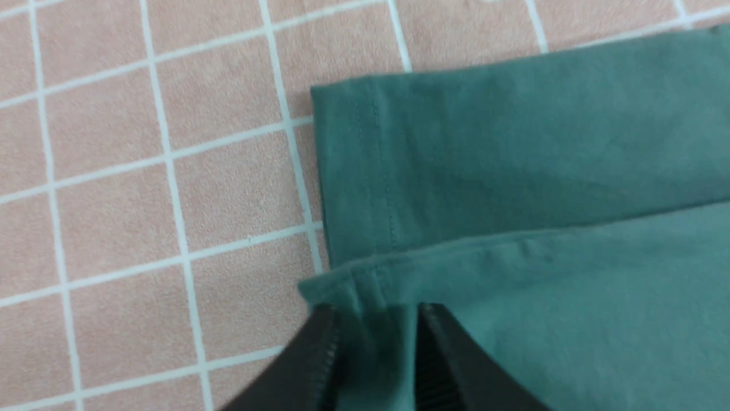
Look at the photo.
- distance camera the point at x=97, y=87
Measure in mm. Reply in plain English.
- It's 198 mm away.
- What's the distance from my viewpoint to the point at x=564, y=19? Measure in mm. Reply in plain English.
- About 177 mm.
- Tell me the distance from the viewpoint to the point at x=206, y=121. Measure in mm. Reply in plain English.
- About 190 mm.
- Depth reading at the point at x=619, y=295? Measure in mm. Reply in plain English.
- 154 mm, roughly.
- Measure how far the point at x=7, y=225 and the point at x=97, y=87 are from each other. Measure in mm. Reply in plain English.
- Close to 62 mm.
- Along the viewing direction, how far away is the point at x=585, y=206? Measure in mm. Reply in plain English.
- Maybe 161 mm.
- From the camera, how far is the point at x=180, y=267? Measure in mm. Reply in plain English.
- Looks like 184 mm.
- How far from the point at x=619, y=295 is the point at x=180, y=267? Measure in mm. Reply in plain English.
- Close to 145 mm.
